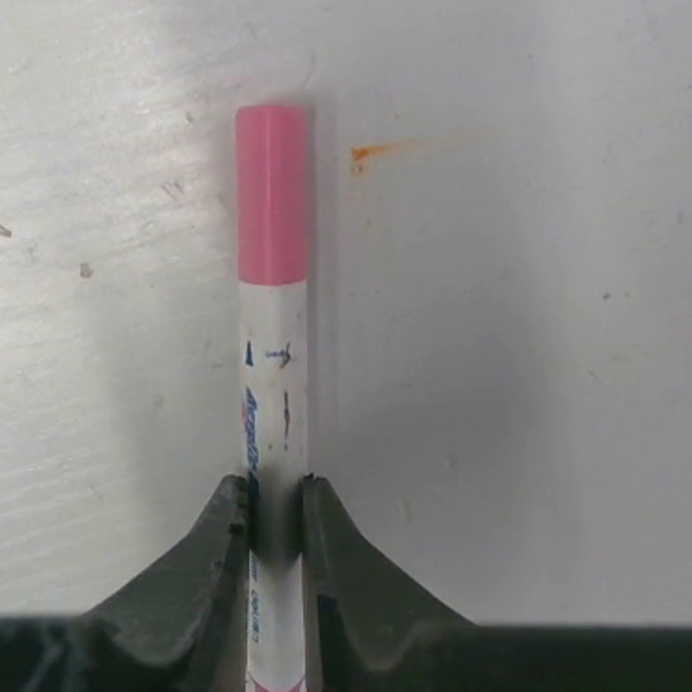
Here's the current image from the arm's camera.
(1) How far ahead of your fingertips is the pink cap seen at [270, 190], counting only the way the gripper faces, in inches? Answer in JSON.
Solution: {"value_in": 1.0}
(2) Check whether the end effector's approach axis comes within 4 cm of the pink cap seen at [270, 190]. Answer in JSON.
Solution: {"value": false}
